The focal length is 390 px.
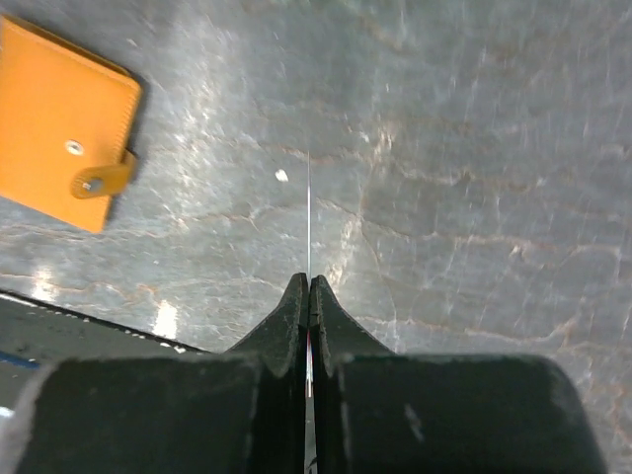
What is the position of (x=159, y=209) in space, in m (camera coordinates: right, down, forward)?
(-0.103, -0.019, 0.256)

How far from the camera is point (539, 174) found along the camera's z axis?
23.1 centimetres

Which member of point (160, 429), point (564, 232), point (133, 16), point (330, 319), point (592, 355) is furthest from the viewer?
point (592, 355)

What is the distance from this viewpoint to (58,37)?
21.9cm

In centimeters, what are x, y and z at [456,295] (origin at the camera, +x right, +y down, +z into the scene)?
(9.8, 4.0, 26.6)

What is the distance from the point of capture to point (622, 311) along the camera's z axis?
26.3cm

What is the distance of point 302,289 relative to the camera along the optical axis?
0.419ft

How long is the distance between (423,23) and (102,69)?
0.582 ft

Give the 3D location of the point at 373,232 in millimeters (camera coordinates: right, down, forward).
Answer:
(39, -4, 252)

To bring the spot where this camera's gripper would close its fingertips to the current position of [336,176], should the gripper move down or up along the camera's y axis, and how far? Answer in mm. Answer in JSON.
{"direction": "up", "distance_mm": 56}

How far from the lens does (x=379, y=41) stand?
210 mm

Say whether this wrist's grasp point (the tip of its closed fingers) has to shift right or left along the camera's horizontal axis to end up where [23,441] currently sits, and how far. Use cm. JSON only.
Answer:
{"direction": "left", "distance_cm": 2.1}

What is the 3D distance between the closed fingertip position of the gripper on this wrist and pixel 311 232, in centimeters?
10.8

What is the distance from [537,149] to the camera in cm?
22.6

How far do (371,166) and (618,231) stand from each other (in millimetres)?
162

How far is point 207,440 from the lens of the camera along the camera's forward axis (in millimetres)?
30

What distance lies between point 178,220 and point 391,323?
16.5cm

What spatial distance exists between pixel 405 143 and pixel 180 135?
0.448 ft

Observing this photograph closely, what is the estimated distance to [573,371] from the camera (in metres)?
0.284

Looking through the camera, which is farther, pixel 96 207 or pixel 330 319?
pixel 96 207

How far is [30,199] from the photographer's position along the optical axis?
0.245 meters

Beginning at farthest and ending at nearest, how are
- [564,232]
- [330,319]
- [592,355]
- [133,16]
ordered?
[592,355]
[564,232]
[133,16]
[330,319]

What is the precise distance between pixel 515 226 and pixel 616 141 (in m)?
0.071

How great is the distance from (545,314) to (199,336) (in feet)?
0.821

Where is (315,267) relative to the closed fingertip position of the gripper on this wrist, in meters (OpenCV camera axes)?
(0.003, 0.002, 0.115)

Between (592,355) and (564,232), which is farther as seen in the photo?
(592,355)

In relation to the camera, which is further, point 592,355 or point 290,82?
point 592,355
